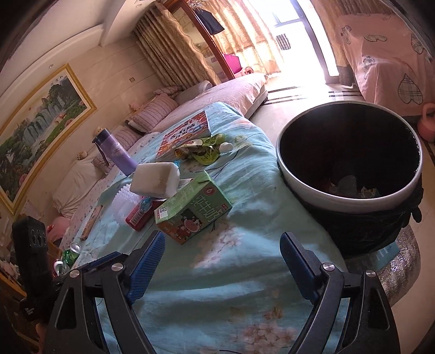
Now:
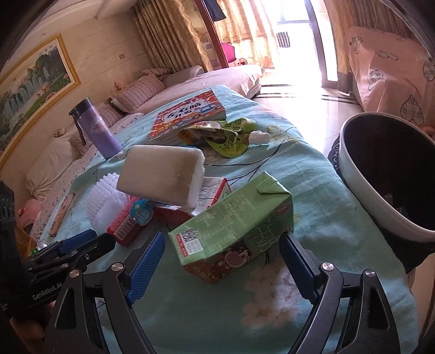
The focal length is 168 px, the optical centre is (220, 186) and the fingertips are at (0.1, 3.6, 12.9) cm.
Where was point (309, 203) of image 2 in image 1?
[245, 188]
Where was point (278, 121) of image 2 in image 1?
[247, 130]
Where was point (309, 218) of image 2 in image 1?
[243, 199]
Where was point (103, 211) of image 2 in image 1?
[123, 208]
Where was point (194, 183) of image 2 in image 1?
[170, 182]
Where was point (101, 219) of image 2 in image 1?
[122, 214]
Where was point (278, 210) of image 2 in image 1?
[207, 191]
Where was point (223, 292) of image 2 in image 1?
[186, 248]
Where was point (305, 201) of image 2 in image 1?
[243, 187]
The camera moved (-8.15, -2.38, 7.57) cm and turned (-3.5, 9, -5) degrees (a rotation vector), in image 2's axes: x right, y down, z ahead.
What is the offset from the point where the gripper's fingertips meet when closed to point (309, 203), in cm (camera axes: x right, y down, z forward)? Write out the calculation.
Same point in image 1: (245, 188)
Lens distortion: too large to triangulate
Estimated depth ~ 13.5 cm
Right of the camera ~ 7.9 cm
Down from the camera ~ 1.4 cm
From the fingertips = (right, down, depth) - fingertips = (7.9, 1.4, 13.5) - (0.1, 3.6, 12.9) = (7.8, -2.2, 0.6) cm
Between the fingers? no
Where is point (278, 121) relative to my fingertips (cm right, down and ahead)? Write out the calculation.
Same point in image 1: (247, 130)
Lens distortion: too large to triangulate
Estimated depth ~ 24.9 cm
Right of the camera ~ 9.5 cm
Down from the camera ~ -10.8 cm
From the fingertips = (right, down, depth) - fingertips = (9.5, -10.8, 24.9) - (0.1, 3.6, 12.9) = (9.4, -14.4, 12.0) cm
Between the fingers? no
